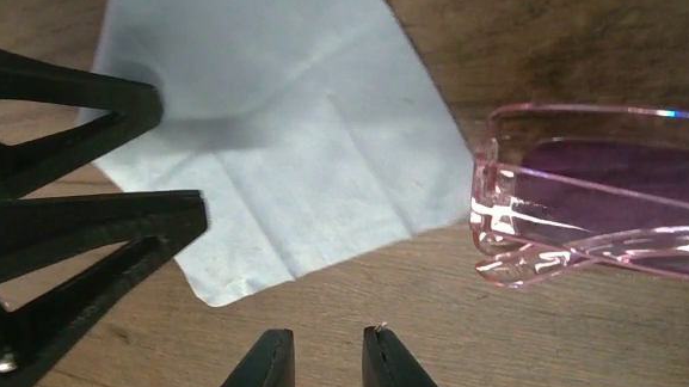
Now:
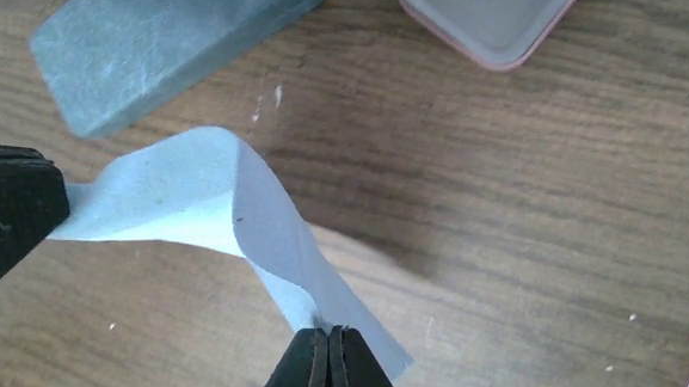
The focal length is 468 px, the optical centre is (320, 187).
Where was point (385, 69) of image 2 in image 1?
out of view
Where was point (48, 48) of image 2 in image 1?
out of view
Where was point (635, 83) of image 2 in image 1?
out of view
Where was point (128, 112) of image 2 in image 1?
out of view
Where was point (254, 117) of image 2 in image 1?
out of view
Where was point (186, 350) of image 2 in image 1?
hidden
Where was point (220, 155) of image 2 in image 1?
moved
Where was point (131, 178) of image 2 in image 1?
moved
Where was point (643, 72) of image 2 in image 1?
out of view
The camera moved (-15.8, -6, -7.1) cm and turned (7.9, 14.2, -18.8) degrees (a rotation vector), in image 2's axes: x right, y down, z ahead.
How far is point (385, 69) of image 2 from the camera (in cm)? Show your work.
Match in image 1: out of view, so can't triangulate
Estimated depth ≈ 23.4 cm
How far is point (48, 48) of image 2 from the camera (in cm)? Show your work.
Match in image 1: out of view, so can't triangulate
Estimated depth ≈ 25.2 cm
